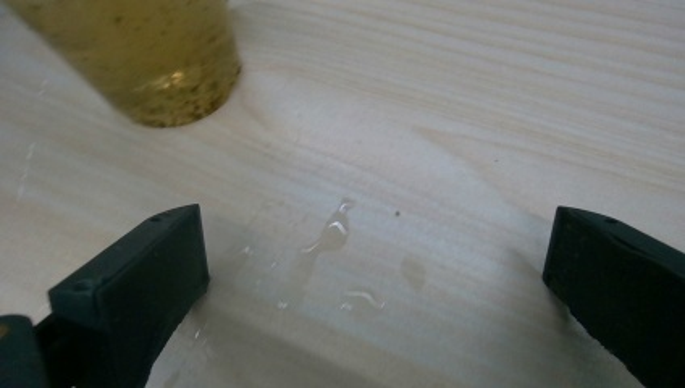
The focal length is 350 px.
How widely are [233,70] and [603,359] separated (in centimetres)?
14.0

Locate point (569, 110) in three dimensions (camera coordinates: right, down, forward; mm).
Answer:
(80, -30, 123)

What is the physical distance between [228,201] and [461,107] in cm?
8.5

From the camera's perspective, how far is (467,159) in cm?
11.4

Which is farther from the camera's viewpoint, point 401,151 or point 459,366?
point 401,151

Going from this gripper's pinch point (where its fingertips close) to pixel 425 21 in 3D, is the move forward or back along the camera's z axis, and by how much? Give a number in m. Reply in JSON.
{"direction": "forward", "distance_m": 0.032}

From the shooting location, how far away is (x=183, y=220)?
0.251 ft

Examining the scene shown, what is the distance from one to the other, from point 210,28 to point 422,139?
0.246 feet

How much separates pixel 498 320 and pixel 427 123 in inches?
2.57

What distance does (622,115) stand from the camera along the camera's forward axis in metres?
0.122

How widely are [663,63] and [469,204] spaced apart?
0.103 metres

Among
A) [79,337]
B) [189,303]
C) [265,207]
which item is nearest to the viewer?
[79,337]

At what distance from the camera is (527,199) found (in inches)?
4.21

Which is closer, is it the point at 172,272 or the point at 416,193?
the point at 172,272

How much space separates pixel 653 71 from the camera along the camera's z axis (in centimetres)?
13.1

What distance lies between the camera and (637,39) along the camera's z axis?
0.139m

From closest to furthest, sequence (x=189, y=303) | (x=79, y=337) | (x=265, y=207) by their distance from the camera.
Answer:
(x=79, y=337) < (x=189, y=303) < (x=265, y=207)

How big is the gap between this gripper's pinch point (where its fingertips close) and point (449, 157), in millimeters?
33

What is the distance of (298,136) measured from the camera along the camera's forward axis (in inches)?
4.65

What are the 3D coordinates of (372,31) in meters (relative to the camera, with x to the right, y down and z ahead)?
(0.013, -0.067, 0.142)

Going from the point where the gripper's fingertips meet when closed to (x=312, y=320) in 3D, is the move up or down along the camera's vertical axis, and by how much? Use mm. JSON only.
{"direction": "down", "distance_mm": 25}

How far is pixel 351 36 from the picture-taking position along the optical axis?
0.462 feet

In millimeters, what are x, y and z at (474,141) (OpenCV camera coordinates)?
(44, -18, 117)

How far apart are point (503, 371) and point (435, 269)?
0.029 meters

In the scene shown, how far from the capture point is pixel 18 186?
0.363ft

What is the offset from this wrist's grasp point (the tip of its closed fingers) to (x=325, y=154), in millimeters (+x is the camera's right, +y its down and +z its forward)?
(-14, -21, 2)
